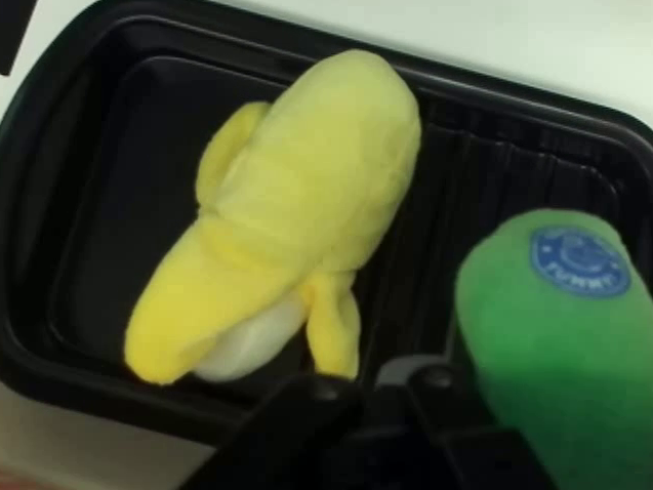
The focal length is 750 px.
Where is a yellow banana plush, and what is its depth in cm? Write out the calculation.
Position in the image: (308, 160)
Endpoints: (234, 377), (323, 60)
Span in the image = sqrt((323 - 234)**2 + (377 - 60)**2) = 329 px
True span ~ 11.3 cm
Distance from the camera = focal length * true span / span in the image = 750 * 11.3 / 329 = 25.8 cm
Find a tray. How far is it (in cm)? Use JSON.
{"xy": [162, 57], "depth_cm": 30.3}
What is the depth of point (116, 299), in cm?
28.9
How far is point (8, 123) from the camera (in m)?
0.271
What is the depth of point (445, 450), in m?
0.098
